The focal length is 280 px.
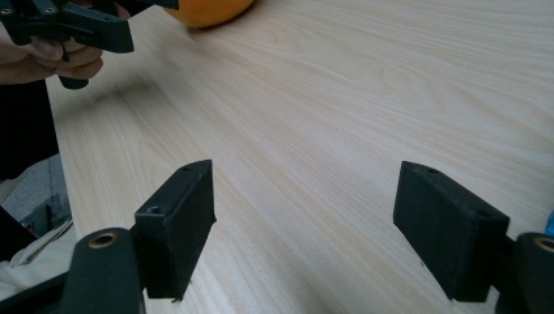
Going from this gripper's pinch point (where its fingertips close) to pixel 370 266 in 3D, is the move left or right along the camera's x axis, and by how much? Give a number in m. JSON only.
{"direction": "right", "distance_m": 0.035}

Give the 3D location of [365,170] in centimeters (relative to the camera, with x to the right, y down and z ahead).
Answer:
(5.2, 0.8, 16.6)

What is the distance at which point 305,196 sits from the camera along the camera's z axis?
16.5 cm

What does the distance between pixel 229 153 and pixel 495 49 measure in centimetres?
20.3

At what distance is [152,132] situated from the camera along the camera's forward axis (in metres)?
0.251

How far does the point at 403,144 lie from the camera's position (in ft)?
0.557

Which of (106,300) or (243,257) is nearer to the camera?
(106,300)

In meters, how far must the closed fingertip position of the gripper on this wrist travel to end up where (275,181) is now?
0.067

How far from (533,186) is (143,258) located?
0.553ft

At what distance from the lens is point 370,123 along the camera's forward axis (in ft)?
0.615

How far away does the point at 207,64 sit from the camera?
30.3 centimetres

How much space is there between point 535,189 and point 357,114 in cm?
10.2

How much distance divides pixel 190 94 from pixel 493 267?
0.262m

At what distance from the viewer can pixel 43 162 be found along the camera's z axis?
5.120 ft

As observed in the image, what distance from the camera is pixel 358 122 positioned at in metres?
0.191

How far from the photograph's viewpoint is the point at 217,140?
219mm

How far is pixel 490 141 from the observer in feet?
0.508

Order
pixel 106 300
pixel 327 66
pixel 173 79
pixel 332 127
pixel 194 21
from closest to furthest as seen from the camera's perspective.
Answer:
pixel 106 300 → pixel 332 127 → pixel 327 66 → pixel 173 79 → pixel 194 21

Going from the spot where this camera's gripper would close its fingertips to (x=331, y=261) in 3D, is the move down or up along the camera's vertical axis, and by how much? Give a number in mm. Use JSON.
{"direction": "down", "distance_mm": 42}

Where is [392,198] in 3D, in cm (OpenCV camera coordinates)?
(6.2, 2.1, 15.0)

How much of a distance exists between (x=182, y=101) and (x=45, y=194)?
60.61 inches

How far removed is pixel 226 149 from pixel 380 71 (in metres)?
0.132

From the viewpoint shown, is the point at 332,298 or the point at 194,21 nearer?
the point at 332,298

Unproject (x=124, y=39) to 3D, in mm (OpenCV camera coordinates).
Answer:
(-104, -81, 193)

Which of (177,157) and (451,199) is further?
(177,157)

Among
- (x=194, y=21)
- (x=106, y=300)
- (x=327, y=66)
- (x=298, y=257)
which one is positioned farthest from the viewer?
(x=194, y=21)

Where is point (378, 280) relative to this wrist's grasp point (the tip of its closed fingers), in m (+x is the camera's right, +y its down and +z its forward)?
(0.037, 0.047, 0.015)
